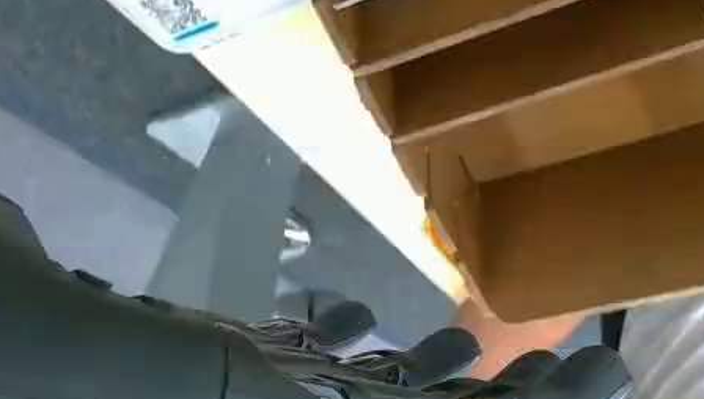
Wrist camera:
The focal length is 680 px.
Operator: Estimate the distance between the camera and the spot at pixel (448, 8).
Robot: 192 mm.
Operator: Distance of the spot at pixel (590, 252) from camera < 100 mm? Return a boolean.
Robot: False
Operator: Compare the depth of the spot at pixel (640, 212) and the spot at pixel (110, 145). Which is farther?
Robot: The spot at pixel (110, 145).
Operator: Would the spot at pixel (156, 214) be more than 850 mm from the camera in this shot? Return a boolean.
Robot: True
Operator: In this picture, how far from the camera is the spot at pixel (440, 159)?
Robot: 245 mm.
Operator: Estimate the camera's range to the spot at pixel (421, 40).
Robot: 191 mm.
